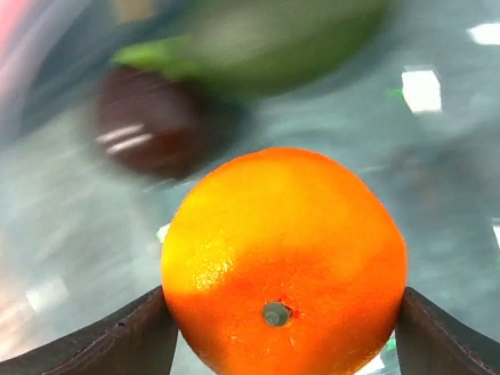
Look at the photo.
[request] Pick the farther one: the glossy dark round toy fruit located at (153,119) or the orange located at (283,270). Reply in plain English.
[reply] It would be the glossy dark round toy fruit.
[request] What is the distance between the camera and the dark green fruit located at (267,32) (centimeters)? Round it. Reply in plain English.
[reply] The dark green fruit located at (267,32) sits about 19 cm away.
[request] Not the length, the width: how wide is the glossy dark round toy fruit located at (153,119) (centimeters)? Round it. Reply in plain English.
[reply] I'd estimate 6 cm.
